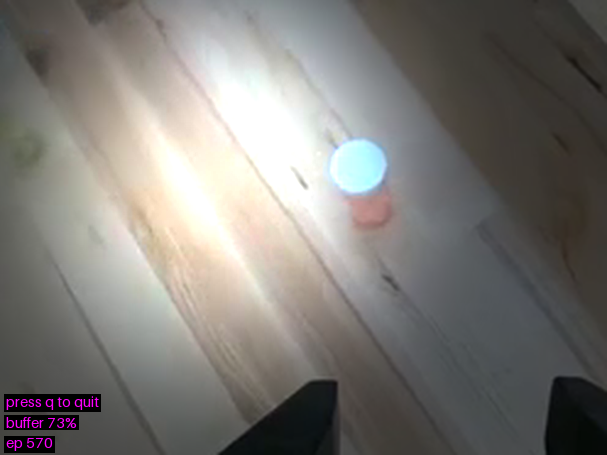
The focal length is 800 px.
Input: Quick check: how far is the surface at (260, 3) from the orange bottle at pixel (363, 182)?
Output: 16.6 centimeters
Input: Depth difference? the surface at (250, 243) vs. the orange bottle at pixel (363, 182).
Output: 6.7 centimeters
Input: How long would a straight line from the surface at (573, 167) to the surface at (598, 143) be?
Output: 1.9 centimeters
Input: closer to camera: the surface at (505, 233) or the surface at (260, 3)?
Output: the surface at (505, 233)
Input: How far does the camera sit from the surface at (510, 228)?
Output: 41.3 centimeters
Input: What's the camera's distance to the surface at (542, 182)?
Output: 41.7 centimeters
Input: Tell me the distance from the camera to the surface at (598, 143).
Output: 41.8 centimeters
